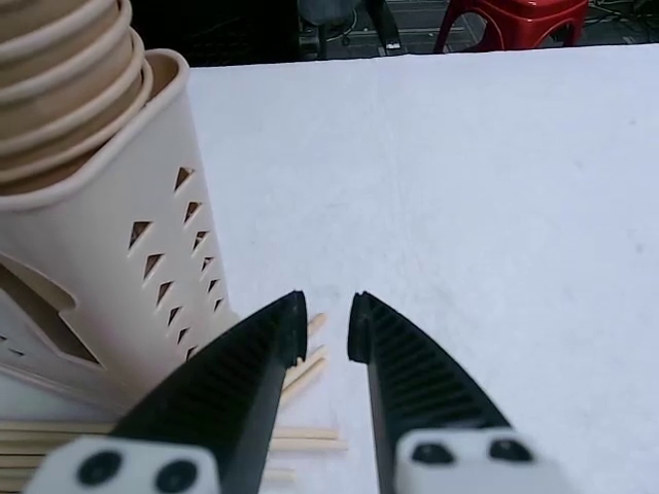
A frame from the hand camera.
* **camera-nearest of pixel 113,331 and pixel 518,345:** Pixel 113,331
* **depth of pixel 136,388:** 19.2cm
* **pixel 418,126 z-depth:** 36.1cm
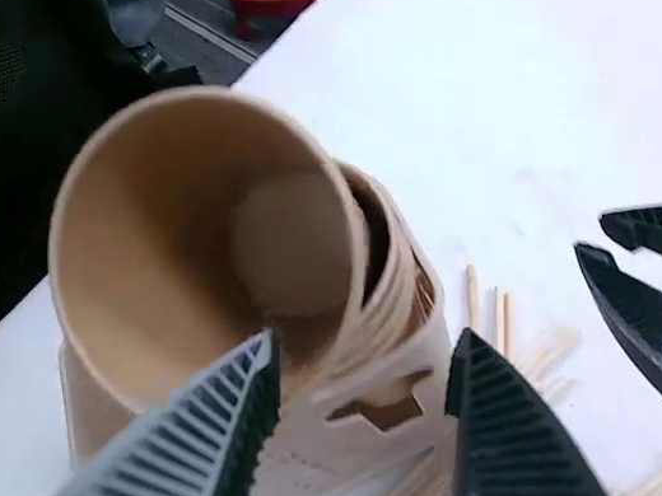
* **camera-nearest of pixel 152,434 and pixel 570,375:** Pixel 152,434
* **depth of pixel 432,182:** 36.3cm
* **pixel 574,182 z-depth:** 34.6cm
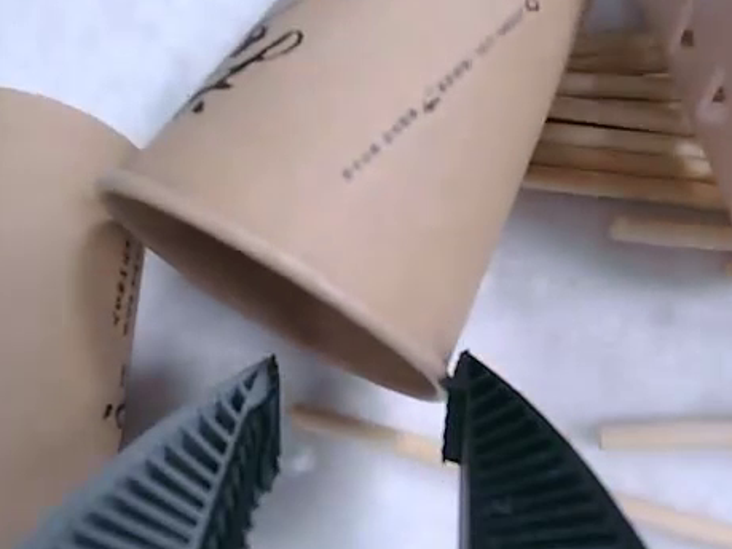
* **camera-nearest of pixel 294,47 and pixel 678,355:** Pixel 294,47
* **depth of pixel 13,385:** 11.3cm
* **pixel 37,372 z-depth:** 11.6cm
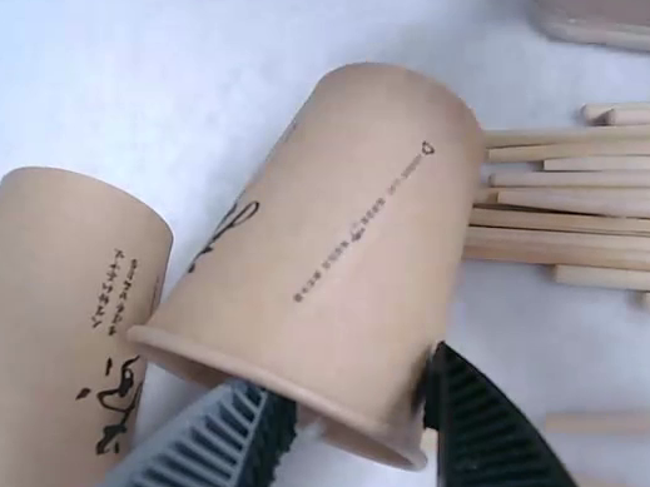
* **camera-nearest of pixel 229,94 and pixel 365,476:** Pixel 365,476
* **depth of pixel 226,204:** 18.0cm
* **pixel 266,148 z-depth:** 18.4cm
